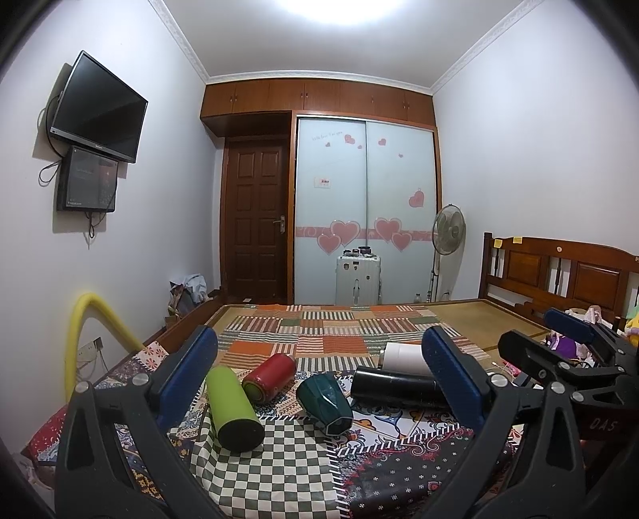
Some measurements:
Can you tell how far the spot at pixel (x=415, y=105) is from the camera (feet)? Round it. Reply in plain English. In camera coordinates, the spot at pixel (x=415, y=105) has a depth of 7 feet.
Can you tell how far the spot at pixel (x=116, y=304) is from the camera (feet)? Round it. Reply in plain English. In camera coordinates, the spot at pixel (x=116, y=304) has a depth of 4 feet.
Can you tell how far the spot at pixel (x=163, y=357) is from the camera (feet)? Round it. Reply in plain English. In camera coordinates, the spot at pixel (x=163, y=357) has a depth of 2 feet.
